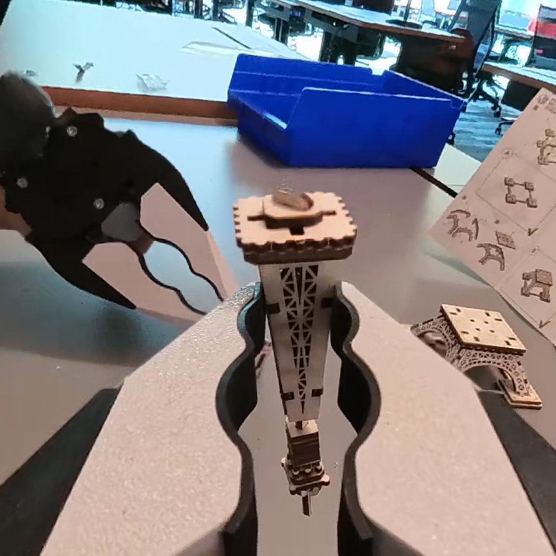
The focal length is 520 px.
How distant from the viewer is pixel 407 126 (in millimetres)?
764

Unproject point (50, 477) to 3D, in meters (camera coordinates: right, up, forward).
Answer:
(-0.033, -0.030, 0.075)

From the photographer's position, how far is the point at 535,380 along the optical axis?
0.37m

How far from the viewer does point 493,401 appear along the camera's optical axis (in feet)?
0.29

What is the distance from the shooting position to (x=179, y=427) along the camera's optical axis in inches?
3.29

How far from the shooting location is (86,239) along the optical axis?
31.9 cm

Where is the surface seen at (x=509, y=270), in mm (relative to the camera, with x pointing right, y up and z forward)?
(220, 2, 488)

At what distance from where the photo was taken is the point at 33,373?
307mm

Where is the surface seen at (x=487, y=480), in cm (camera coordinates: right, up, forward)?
(3.1, -3.0, 7.2)

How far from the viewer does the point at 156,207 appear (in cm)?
32.1

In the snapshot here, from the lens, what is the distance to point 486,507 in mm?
68

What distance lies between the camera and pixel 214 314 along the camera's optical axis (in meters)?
0.12
